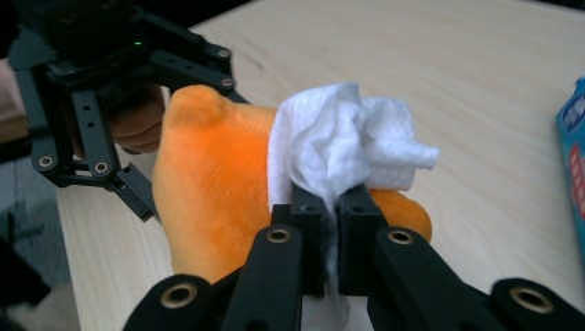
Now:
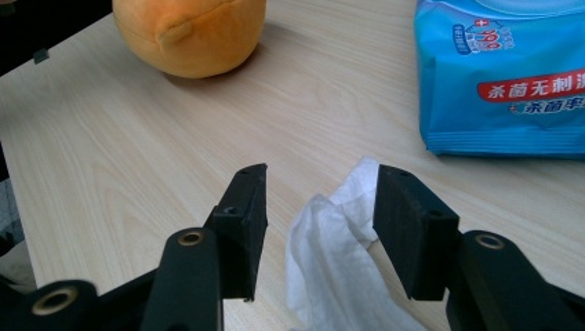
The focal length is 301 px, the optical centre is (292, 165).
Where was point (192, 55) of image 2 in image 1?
hidden
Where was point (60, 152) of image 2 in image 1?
[123, 218]
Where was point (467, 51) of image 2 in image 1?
out of view
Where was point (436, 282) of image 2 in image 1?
on the gripper
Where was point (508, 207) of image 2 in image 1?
out of view
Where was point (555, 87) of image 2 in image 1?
out of view
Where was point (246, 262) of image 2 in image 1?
on the gripper
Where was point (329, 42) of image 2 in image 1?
[444, 148]
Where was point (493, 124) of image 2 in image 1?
out of view
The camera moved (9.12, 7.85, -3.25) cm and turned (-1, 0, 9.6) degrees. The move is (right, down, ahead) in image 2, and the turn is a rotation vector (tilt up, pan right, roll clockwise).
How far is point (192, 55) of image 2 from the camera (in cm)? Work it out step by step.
Match in image 1: hidden, so can't triangulate
Depth by eye ≈ 25.1 cm
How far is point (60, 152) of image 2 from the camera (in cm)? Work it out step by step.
Match in image 1: (123, 218)
Lens distortion: small
With the camera's turn undone = (123, 218) rotated by (1, 0, -9.6) degrees = (134, 240)
Disparity in y = 240 - 152 = 88 px
Pixels from centre = 240 - 165 = 75 px
Depth = (focal length · move down - pixels from centre · move ahead) / disparity = (301 · 7.85 - 75 · (-3.25)) / 88 = (2362.85 - (-243.75)) / 88 = 2606.6 / 88 = 29.6 cm
